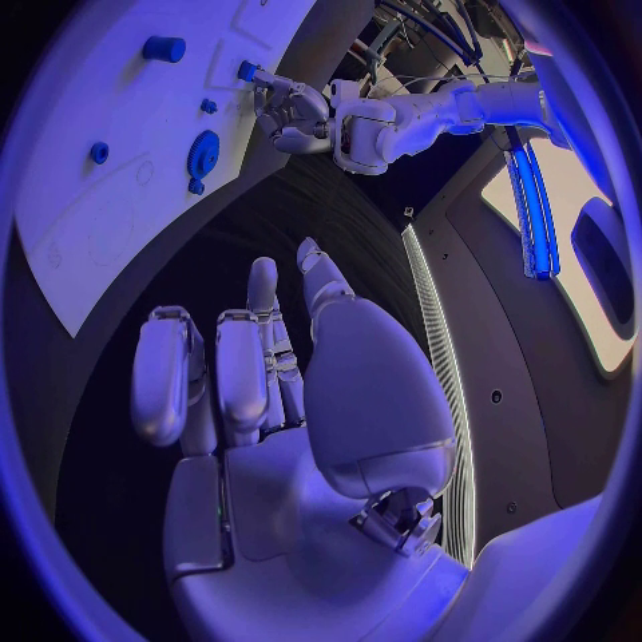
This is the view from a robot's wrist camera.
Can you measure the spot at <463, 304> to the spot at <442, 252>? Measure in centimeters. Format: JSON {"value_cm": 75}
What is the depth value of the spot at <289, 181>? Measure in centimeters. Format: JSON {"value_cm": 130}
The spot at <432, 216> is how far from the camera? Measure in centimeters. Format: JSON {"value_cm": 220}
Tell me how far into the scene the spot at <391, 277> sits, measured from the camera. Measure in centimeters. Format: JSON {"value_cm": 160}
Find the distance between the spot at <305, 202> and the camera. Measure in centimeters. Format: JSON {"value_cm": 128}
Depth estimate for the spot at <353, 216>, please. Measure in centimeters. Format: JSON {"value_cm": 174}
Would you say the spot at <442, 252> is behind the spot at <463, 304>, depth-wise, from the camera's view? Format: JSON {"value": true}
